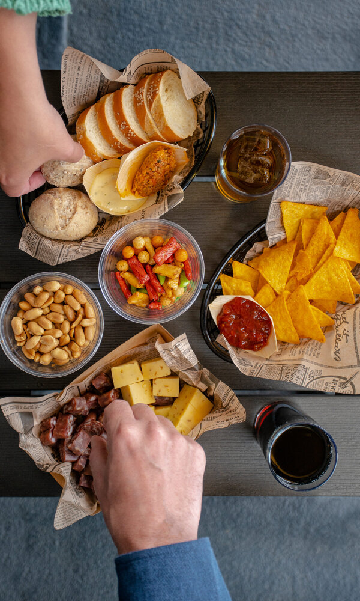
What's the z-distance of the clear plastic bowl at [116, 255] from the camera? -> 62.0 centimeters
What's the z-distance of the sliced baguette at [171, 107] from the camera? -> 57.3 centimeters
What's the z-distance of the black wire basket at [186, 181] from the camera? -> 58.7 centimeters
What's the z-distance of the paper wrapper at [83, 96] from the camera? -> 58.8 centimeters
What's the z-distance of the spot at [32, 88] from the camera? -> 46.7 centimeters
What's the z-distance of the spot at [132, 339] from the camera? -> 59.9 centimeters
